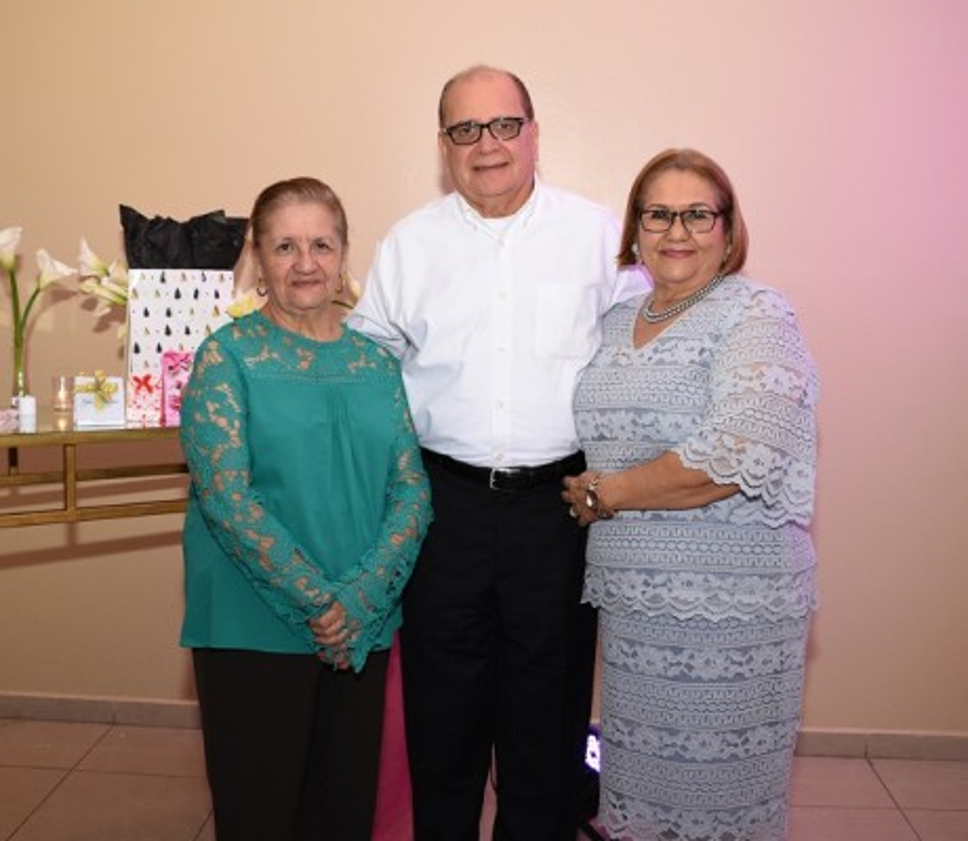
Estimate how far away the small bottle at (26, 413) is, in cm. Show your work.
Edges: (26, 395), (27, 433)
Physical span ≈ 8.3 cm
Span in pixels = √((27 − 26)² + (433 − 395)²) = 38 px
Focal length ≈ 1070 px
Distance from the camera = focal length × physical span ÷ span in pixels = 1070 × 8.3 ÷ 38 = 233.7 cm
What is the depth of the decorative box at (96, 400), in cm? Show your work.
Edges: (99, 371), (99, 429)
Physical span ≈ 13.0 cm
Span in pixels = 429 − 371 = 58 px
Distance from the camera = focal length × physical span ÷ span in pixels = 1070 × 13.0 ÷ 58 = 239.8 cm
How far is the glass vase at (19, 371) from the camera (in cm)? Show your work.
Edges: (17, 333), (17, 403)
Physical span ≈ 16.2 cm
Span in pixels = 403 − 333 = 70 px
Distance from the camera = focal length × physical span ÷ span in pixels = 1070 × 16.2 ÷ 70 = 247.6 cm
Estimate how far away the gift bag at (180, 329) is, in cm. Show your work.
Edges: (176, 269), (176, 426)
Physical span ≈ 36.5 cm
Span in pixels = 426 − 269 = 157 px
Distance from the camera = focal length × physical span ÷ span in pixels = 1070 × 36.5 ÷ 157 = 248.8 cm
